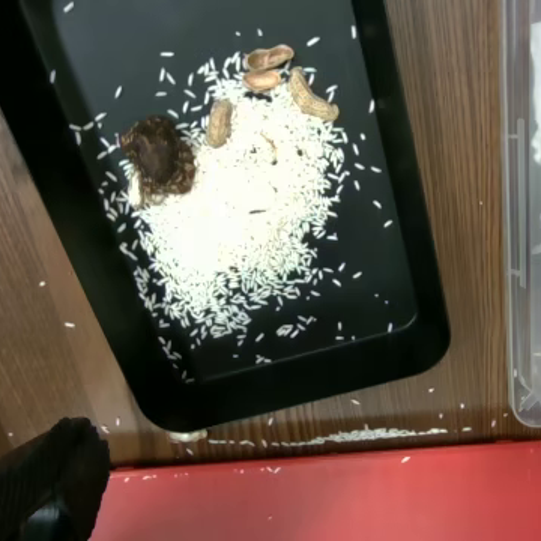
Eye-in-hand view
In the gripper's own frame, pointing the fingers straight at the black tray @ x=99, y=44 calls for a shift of 12.6 cm left and 6.7 cm up.
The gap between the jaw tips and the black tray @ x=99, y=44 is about 25.6 cm.
